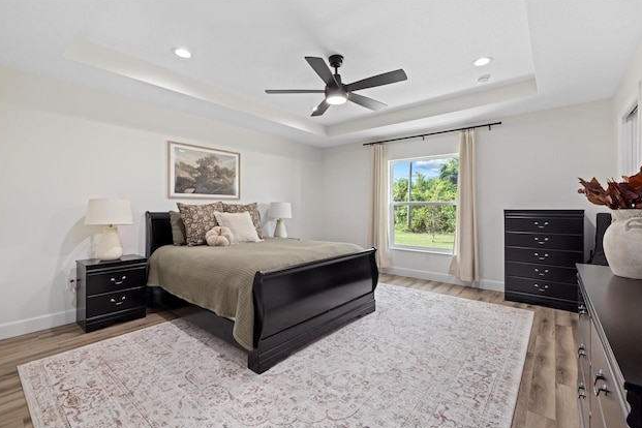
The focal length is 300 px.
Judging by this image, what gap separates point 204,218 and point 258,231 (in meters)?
0.86

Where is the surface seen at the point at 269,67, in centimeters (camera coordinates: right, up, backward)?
(-55, 154, -319)

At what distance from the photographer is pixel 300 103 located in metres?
4.30

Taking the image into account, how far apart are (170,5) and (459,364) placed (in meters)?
3.45

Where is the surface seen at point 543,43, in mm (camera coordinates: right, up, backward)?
(1727, 1322, -2359)

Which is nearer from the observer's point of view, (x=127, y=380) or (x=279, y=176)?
(x=127, y=380)

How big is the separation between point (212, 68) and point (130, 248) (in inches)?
90.9

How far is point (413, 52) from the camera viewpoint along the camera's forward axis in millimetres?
2904

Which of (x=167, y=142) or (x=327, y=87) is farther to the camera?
(x=167, y=142)

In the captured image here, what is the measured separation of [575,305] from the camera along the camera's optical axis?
3373 mm

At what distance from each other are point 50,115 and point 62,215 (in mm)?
1007

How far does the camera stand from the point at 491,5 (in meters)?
2.21

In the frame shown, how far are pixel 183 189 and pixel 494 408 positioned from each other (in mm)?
4000

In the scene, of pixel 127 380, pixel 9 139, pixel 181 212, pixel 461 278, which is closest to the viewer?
pixel 127 380

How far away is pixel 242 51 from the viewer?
2.88 metres

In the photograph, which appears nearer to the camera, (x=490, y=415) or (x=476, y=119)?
(x=490, y=415)

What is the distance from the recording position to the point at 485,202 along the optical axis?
4.39m

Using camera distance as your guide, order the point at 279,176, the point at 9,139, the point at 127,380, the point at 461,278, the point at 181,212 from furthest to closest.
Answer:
the point at 279,176, the point at 461,278, the point at 181,212, the point at 9,139, the point at 127,380

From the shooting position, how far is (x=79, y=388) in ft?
6.55

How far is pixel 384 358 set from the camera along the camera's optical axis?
2403 mm

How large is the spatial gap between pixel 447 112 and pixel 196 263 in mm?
3624

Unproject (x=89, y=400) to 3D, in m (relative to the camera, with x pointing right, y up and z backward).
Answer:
(-1.44, -1.16, -1.87)

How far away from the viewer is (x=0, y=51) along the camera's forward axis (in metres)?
2.51
